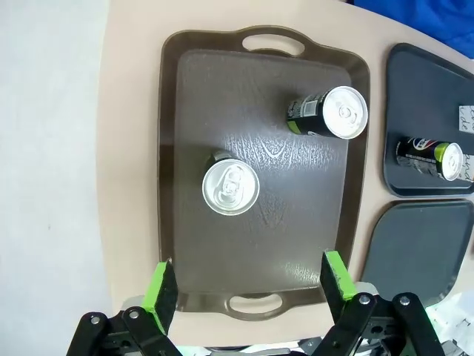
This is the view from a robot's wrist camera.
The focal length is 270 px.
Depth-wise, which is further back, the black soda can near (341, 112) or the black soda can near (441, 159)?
black soda can near (441, 159)
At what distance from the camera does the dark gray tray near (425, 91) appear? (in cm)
37.6
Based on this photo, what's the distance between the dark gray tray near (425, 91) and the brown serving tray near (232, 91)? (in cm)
34.5
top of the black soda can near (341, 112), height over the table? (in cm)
12.1
